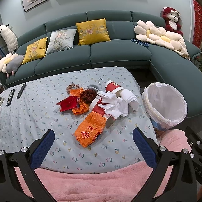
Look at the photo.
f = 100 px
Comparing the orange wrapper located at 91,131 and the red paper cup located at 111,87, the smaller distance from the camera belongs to the orange wrapper.
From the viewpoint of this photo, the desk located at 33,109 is 44.2 cm away.
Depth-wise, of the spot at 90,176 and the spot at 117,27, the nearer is the spot at 90,176.
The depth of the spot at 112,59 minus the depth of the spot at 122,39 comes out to -22.3 cm.
